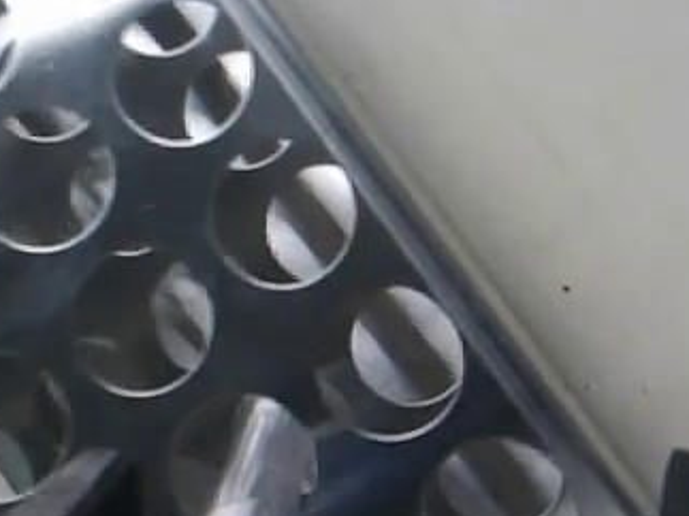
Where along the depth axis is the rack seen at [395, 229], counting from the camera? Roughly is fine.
Estimated at 0.15 metres.

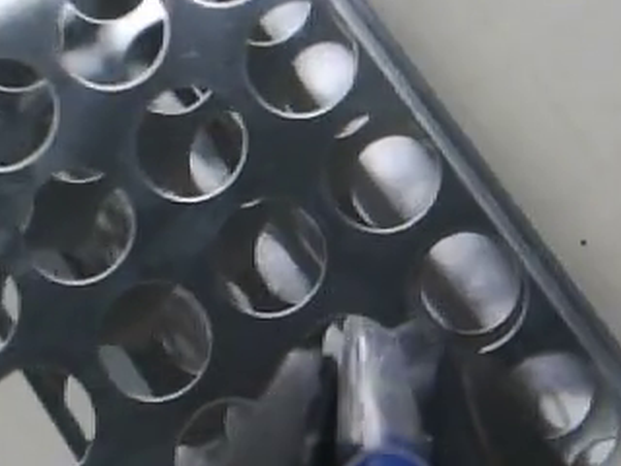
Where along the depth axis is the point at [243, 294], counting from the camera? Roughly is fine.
Estimated at 0.18 metres.

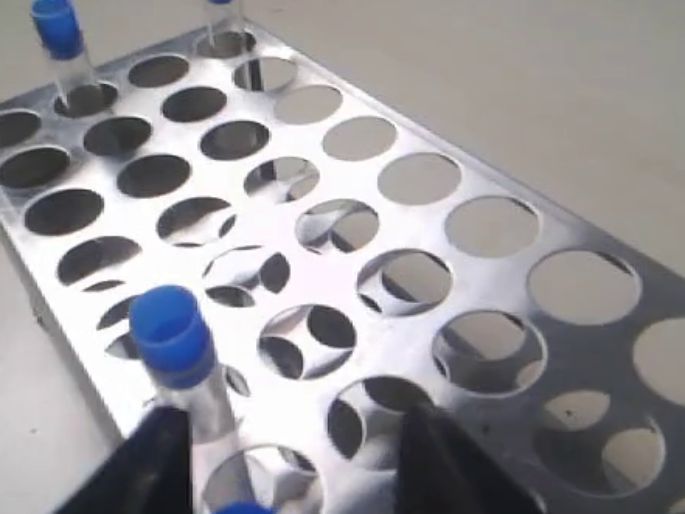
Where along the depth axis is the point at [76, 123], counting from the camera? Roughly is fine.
Estimated at 0.23 metres.

